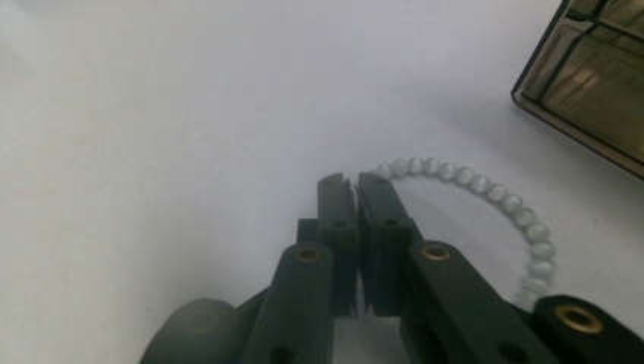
When you look at this photo, can you tell me which of the two, pixel <41, 135> or pixel <38, 61>, is positioned farther away from the camera that took it? Answer: Pixel <38, 61>
Find the distance between pixel <549, 225> and the camera. Answer: 10.5 cm
Is pixel <262, 254> farther from the camera than pixel <324, 255>? True or false? Answer: True
Please tell me the depth of pixel <515, 187> as seen from the camera. Answer: 11.3 cm
Tell me how far it is between pixel <541, 138> and pixel <324, 255>. Answer: 10.3 cm
